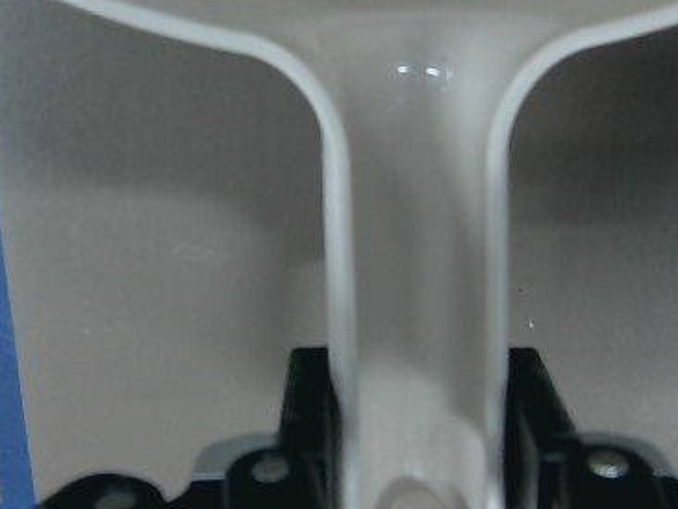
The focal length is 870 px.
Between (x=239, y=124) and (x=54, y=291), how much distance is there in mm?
66

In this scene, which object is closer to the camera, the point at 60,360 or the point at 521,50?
the point at 521,50

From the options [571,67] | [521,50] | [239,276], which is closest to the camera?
[521,50]

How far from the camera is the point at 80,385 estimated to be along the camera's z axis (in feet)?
0.773

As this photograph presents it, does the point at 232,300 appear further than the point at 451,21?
Yes

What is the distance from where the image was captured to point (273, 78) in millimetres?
202

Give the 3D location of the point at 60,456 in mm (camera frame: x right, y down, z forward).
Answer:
(-76, 55, 244)

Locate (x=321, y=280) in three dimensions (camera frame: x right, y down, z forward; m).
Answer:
(-0.004, 0.006, 0.222)

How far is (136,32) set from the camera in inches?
7.81

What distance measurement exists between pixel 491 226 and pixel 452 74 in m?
0.028

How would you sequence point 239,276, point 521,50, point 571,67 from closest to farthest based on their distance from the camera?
point 521,50
point 571,67
point 239,276

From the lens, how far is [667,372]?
0.231m

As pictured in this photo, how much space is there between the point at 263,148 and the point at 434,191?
0.209 feet

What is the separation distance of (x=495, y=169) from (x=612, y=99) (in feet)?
0.235

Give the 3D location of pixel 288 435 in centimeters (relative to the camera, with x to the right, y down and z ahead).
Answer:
(-0.7, 2.5, 12.5)

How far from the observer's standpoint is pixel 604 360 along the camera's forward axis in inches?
9.03

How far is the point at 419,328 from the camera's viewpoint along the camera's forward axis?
0.164m

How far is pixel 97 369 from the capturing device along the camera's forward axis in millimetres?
233

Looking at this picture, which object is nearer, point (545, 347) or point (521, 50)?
point (521, 50)

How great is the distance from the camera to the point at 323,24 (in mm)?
154

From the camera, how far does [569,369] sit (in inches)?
9.08

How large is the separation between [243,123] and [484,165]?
0.256 ft

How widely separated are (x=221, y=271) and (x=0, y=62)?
7.3 cm
